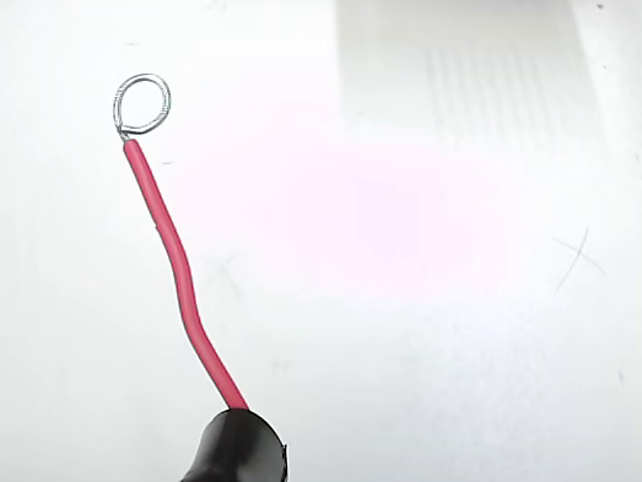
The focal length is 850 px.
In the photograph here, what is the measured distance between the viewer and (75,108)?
0.286 meters

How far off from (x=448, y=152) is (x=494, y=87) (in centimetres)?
3.2

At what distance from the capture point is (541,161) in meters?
0.270

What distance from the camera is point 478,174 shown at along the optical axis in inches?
10.61

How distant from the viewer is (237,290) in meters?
0.257

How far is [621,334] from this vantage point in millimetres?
246

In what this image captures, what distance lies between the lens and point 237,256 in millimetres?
261

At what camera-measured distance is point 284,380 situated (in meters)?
0.246

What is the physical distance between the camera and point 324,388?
0.244m

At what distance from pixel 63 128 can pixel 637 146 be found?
200 millimetres

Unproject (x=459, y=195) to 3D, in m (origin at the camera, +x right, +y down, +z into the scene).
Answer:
(0.044, -0.014, 0.267)

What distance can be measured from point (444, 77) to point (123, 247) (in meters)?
0.122

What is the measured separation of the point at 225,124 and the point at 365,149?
0.156 feet

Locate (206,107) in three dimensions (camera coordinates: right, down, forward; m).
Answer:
(-0.039, -0.046, 0.283)

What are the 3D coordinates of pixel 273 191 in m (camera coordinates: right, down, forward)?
(-0.015, -0.016, 0.268)

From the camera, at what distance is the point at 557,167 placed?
0.882 ft

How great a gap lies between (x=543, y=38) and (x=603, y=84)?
28 mm

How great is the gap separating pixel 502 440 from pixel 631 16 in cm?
17.2
